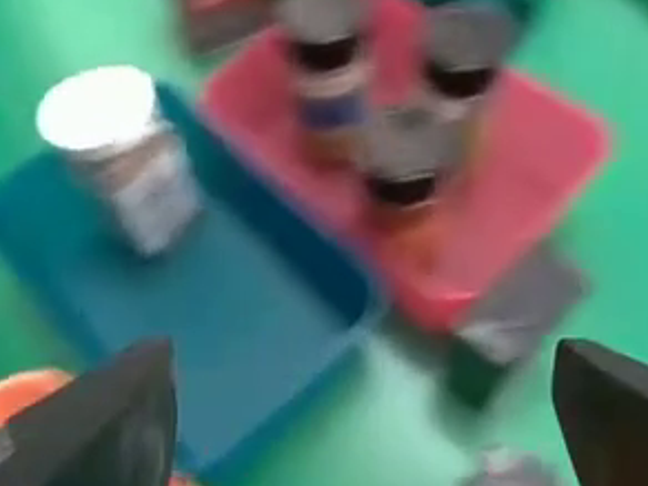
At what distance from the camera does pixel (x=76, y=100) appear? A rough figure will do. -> 33 cm
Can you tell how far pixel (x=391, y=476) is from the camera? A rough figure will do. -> 35 cm
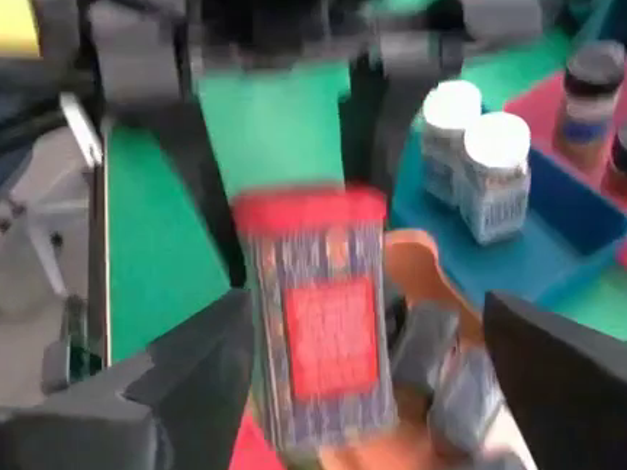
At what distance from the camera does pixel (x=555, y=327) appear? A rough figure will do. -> 8 cm
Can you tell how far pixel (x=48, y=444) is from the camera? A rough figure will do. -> 4 cm
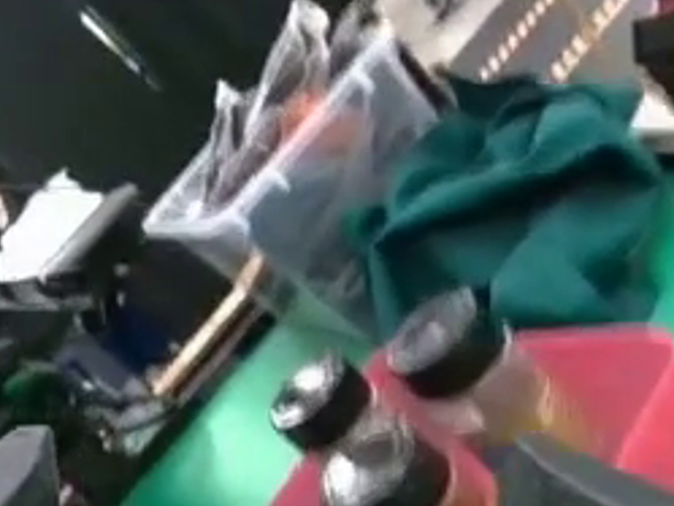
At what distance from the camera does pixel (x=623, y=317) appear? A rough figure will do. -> 45 cm
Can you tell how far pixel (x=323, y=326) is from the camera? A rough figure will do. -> 70 cm
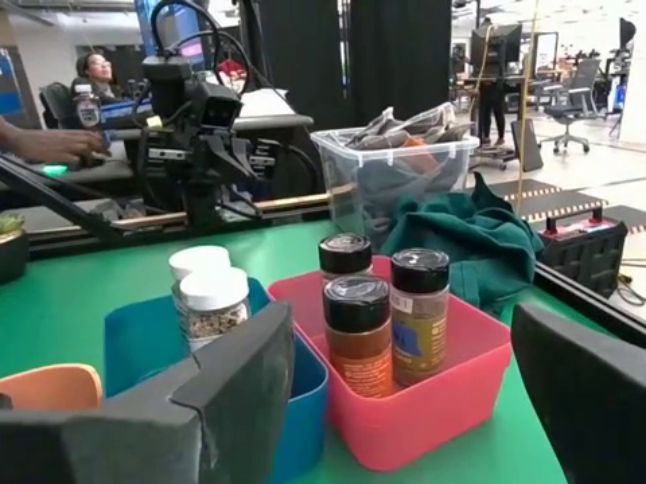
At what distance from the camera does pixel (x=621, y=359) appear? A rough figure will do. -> 7 cm
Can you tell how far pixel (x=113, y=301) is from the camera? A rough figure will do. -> 53 cm
